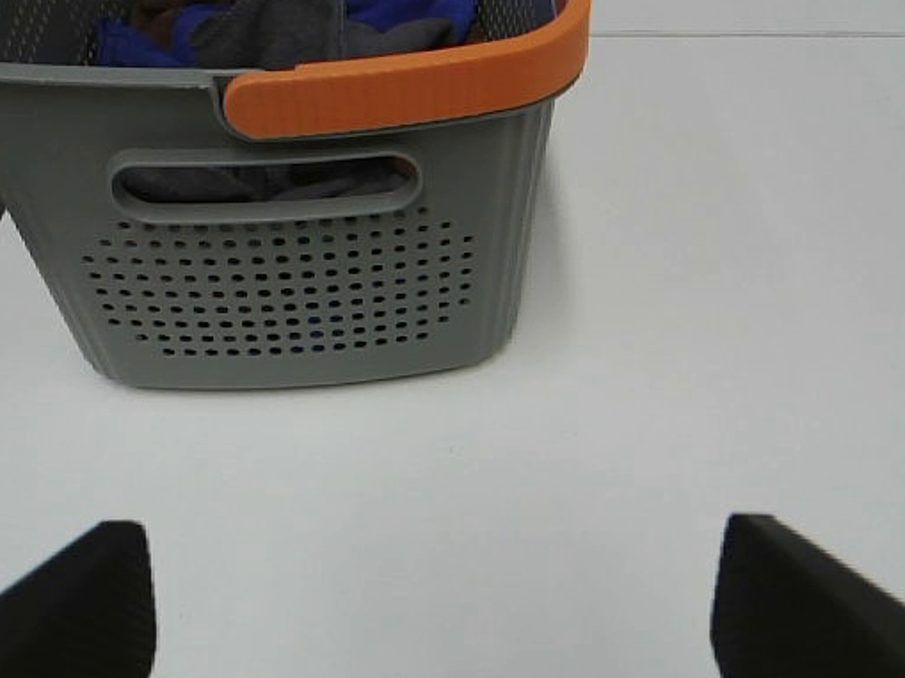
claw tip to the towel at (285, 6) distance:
39.2 centimetres
